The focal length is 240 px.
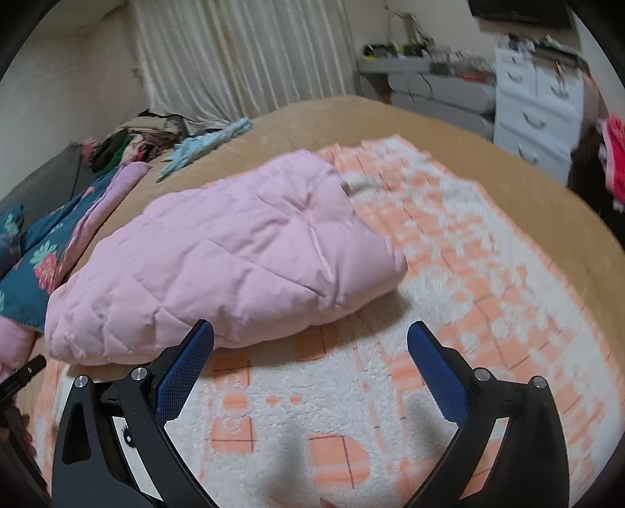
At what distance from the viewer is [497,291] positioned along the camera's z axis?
7.49 inches

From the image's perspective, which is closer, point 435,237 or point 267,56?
point 435,237

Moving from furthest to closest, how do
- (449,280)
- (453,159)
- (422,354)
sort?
(453,159), (449,280), (422,354)

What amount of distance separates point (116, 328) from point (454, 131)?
2.692 feet

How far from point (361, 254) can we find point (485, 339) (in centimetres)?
13.9

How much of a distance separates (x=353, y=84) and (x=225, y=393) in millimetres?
2855

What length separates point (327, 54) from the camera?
184.1 centimetres

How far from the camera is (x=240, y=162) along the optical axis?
0.67 metres

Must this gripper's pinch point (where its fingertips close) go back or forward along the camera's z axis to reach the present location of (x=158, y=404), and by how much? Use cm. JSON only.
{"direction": "back", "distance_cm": 7.5}

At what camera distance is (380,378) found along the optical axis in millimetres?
176

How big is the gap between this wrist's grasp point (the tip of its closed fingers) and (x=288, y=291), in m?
0.05

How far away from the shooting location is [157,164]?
1.21m

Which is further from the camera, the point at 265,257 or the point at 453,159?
the point at 453,159

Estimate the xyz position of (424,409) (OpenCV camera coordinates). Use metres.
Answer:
(0.089, 0.119, 0.144)

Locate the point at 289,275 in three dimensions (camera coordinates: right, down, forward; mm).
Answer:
(-17, 14, 184)

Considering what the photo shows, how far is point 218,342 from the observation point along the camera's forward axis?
7.65 inches

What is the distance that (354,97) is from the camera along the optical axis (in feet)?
3.83

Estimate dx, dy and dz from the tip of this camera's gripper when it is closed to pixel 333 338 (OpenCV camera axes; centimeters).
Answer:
(2.0, 4.1, 8.8)

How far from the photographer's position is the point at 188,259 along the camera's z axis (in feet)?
0.67

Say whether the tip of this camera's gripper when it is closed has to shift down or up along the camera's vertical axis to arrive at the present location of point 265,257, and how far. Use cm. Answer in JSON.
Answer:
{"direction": "up", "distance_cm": 3.6}

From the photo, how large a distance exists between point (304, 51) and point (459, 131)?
222.4cm

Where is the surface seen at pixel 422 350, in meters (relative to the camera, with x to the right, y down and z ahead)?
(0.048, 0.041, 0.091)

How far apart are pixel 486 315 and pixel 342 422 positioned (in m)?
0.16

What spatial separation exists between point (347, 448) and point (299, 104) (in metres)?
1.65

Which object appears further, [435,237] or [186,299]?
[435,237]

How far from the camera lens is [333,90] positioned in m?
2.15

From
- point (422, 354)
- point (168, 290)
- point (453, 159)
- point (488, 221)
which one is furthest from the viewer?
point (453, 159)
